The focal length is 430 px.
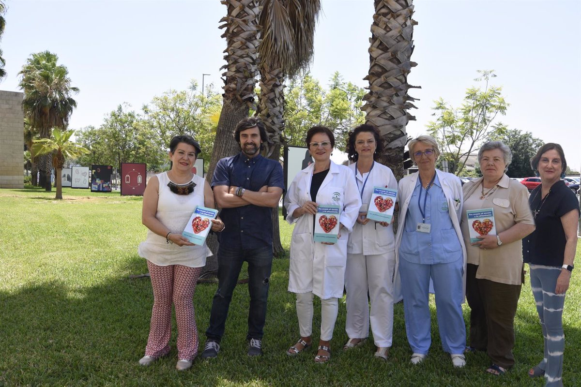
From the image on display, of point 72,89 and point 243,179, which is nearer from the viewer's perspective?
point 243,179

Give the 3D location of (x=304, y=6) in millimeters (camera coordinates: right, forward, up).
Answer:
(303, 9156, 3985)

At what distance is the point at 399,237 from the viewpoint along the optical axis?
4.04 meters

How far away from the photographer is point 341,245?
392 cm

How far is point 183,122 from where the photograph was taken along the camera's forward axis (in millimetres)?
35562

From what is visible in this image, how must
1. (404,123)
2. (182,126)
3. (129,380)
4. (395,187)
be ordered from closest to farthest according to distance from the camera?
(129,380), (395,187), (404,123), (182,126)

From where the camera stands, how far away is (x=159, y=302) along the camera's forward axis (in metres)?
3.84

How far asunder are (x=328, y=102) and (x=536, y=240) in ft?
78.9

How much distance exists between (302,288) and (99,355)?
2.02 metres

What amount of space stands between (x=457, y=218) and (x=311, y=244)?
1.31m

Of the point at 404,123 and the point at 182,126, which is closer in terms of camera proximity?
the point at 404,123

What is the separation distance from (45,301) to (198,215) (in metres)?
3.63

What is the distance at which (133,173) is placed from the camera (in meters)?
28.4

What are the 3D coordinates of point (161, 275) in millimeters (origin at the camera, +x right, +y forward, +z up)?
(-1130, 3775, -723)

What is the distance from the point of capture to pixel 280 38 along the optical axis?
8.45 m

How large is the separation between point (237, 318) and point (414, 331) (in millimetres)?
2167

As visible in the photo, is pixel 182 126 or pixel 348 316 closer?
pixel 348 316

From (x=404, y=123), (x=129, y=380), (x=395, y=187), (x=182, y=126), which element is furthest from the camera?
(x=182, y=126)

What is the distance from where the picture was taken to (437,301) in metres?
3.93

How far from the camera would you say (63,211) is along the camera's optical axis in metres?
18.7

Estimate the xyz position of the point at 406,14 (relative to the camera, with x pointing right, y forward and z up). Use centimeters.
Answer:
(150, 557, 232)

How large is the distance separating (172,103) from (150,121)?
286cm

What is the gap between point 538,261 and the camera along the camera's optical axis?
3.44m
